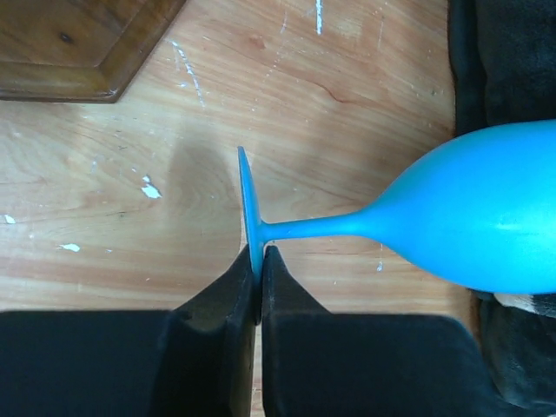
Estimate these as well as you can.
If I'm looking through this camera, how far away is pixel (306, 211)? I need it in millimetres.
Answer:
209 mm
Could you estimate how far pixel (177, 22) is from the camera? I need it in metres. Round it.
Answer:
0.17 m
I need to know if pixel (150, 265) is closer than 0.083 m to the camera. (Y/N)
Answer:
N
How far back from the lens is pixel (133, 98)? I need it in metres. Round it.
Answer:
0.16 m
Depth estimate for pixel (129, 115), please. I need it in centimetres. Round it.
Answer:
16 cm
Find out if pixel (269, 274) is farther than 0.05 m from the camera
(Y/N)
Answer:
Y
